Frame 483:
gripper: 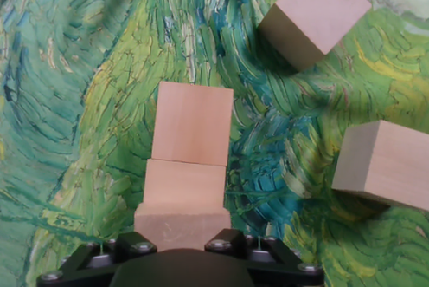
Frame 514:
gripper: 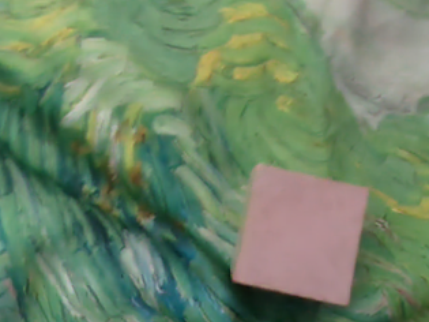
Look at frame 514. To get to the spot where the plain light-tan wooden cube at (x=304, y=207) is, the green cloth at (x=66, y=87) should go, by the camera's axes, 13.1 centimetres to the right, 6.6 centimetres down and 5.0 centimetres back.
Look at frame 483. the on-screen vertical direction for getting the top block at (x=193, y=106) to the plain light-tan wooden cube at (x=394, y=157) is down
